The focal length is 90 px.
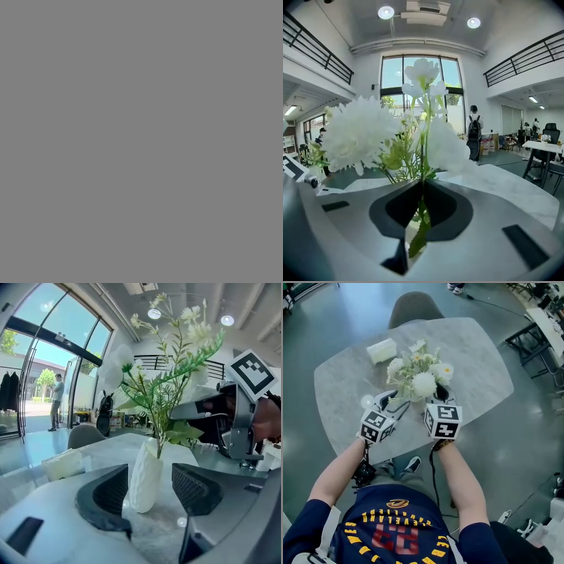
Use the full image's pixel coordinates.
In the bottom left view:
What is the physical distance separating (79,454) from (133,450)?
1.146ft

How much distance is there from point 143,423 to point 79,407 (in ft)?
14.84

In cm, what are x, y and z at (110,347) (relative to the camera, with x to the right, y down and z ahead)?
(-138.3, -321.2, 300.4)

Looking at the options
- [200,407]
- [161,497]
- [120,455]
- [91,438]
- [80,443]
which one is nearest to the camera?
[200,407]

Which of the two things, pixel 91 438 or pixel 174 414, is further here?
pixel 91 438

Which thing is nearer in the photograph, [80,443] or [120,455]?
[120,455]

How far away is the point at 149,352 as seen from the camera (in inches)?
145.99

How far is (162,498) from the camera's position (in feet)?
0.78

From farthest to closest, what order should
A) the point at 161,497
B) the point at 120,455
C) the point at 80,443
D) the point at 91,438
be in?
the point at 91,438 → the point at 80,443 → the point at 120,455 → the point at 161,497

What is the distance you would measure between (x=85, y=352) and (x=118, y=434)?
3.25 metres

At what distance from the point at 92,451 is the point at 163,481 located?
419mm

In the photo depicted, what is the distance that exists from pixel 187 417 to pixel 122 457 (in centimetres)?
43.8

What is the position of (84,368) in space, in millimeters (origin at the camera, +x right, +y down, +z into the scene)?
(-2087, -1987, 2654)

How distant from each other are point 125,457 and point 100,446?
20.3 centimetres

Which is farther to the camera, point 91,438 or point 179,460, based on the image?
point 91,438

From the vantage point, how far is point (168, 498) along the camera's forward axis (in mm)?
238

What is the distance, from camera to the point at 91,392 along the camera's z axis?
3.27 meters

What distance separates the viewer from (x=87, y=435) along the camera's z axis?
30.21 inches

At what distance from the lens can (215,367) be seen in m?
2.61

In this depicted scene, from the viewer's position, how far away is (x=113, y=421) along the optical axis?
3580 millimetres

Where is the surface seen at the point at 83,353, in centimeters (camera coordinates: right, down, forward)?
(-203.2, -237.1, 233.4)

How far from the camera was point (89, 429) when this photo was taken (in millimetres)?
789

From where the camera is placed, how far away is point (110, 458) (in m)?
0.45
